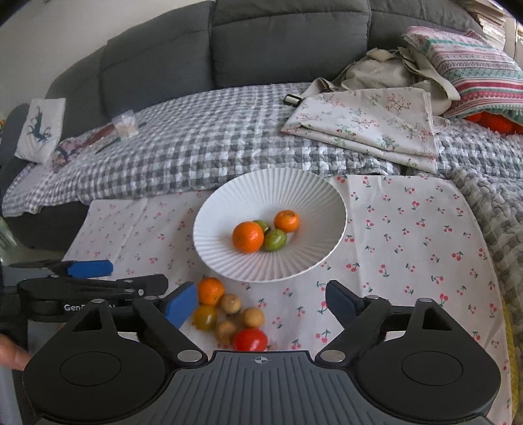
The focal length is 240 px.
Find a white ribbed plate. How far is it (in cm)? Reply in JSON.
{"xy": [257, 195], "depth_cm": 39.4}
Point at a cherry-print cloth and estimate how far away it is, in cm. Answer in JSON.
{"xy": [413, 241], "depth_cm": 29.4}
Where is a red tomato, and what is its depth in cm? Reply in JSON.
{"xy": [247, 340], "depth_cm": 23.3}
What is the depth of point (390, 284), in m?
0.268
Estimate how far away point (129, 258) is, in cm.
38.1
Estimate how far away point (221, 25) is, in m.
0.686
